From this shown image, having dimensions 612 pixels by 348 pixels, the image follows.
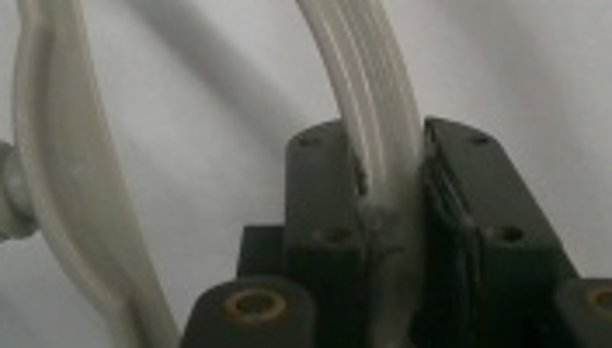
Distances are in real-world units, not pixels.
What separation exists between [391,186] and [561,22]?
87 millimetres

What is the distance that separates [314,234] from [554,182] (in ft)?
0.296

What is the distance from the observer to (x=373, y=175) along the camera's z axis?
8.7 centimetres

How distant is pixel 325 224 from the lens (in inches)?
2.98

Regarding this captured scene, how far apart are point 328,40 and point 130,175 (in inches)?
2.90

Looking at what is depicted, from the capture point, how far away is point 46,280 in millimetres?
146

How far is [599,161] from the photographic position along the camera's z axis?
0.494 ft

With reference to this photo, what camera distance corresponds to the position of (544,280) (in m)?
0.073

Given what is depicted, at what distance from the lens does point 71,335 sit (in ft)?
0.476

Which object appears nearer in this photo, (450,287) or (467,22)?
(450,287)

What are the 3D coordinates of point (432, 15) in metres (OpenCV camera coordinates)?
(0.026, -0.033, 0.155)

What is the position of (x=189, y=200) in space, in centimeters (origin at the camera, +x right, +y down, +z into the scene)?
(-2.3, 0.5, 14.9)

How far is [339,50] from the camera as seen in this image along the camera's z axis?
0.288ft

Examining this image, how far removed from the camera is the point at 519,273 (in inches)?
2.86

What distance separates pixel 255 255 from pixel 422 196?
0.021m

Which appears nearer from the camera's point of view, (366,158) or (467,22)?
(366,158)

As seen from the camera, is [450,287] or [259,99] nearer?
[450,287]

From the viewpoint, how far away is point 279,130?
152mm

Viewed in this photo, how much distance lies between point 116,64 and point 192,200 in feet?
0.105

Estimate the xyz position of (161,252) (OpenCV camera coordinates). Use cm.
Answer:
(-2.8, 1.5, 14.8)

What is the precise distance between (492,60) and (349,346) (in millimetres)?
96

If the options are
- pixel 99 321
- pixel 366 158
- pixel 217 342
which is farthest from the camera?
pixel 99 321

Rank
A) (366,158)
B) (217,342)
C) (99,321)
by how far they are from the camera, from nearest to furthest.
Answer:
(217,342) → (366,158) → (99,321)
